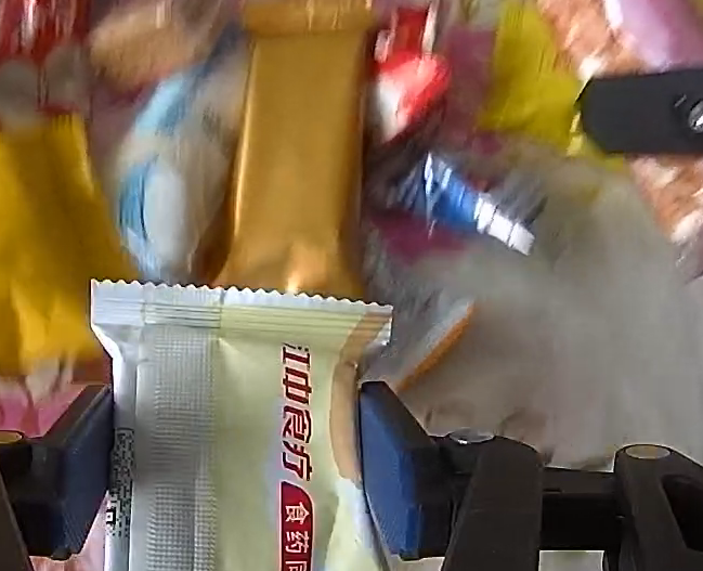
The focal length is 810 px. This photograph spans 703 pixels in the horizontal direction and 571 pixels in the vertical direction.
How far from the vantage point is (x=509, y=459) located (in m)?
0.10

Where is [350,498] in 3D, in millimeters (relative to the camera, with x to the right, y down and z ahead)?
(0, 36, 133)

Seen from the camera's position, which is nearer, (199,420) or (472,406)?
(199,420)

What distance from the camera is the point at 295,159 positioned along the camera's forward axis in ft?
0.70

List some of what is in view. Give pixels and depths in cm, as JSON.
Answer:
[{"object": "pale green-and-silver foil packet", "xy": [243, 432], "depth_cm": 13.3}]

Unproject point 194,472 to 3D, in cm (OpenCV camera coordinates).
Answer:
(-2.5, 3.1, 12.9)

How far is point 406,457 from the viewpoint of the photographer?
0.360 feet

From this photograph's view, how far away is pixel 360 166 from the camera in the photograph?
8.53 inches

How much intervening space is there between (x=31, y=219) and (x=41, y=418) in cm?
5.2

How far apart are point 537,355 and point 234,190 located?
96 millimetres

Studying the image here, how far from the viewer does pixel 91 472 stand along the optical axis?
0.12m

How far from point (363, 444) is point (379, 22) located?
142 mm

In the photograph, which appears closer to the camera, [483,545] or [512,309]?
[483,545]

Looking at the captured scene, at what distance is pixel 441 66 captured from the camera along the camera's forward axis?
0.22 meters

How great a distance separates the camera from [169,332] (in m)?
0.14

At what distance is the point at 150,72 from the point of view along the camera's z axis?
0.747 feet

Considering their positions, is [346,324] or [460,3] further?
[460,3]
